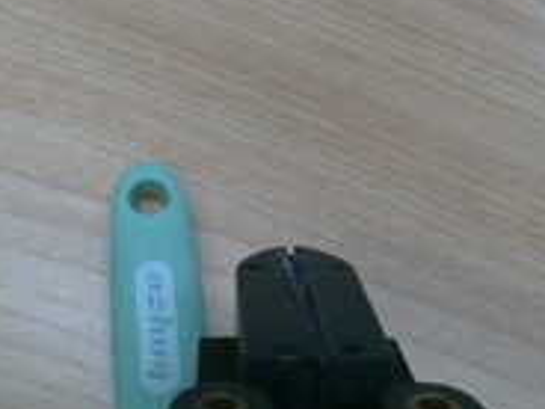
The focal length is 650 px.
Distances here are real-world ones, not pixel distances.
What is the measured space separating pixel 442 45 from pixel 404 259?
2.23 inches

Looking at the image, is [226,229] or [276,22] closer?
[226,229]

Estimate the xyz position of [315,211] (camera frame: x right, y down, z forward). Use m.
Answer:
(0.009, 0.002, 0.139)

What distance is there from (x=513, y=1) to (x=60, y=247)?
0.415 ft

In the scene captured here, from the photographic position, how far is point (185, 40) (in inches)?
5.99

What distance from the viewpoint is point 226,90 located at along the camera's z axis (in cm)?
14.8

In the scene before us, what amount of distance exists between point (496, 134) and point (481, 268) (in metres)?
0.033

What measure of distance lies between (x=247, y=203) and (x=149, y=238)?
24 mm

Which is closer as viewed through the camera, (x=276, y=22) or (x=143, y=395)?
(x=143, y=395)

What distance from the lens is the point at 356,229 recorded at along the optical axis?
5.45 inches

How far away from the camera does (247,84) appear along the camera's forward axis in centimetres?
14.9

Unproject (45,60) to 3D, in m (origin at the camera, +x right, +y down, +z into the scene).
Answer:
(-0.051, -0.032, 0.145)

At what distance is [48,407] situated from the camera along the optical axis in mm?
115

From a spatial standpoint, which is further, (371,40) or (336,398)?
(371,40)

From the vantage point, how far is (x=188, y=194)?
13.7 cm

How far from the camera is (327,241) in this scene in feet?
0.448

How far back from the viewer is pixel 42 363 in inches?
4.66

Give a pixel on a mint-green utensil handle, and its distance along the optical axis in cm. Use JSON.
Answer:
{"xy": [155, 306], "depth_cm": 11.6}
